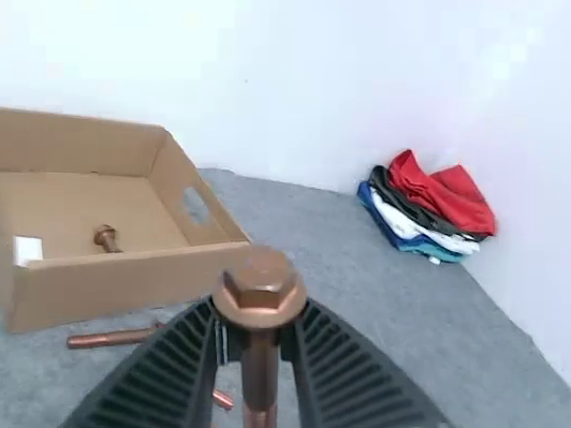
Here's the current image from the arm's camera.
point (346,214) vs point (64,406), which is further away point (346,214)
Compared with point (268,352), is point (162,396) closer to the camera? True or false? true
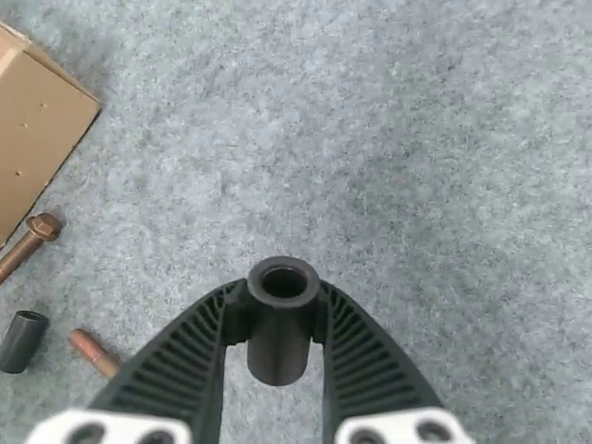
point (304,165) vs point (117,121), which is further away point (117,121)
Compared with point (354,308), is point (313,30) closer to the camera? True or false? false
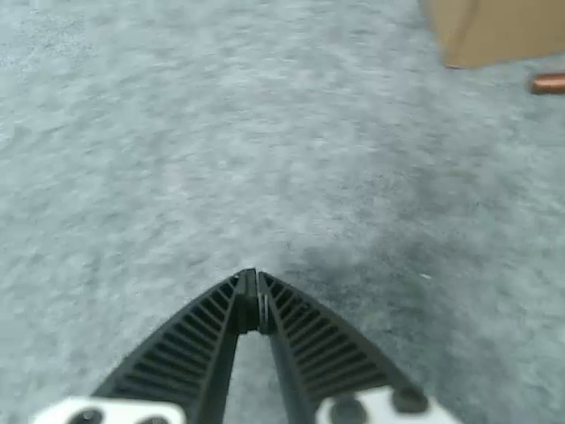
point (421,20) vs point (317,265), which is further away point (421,20)
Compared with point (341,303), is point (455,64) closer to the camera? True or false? false
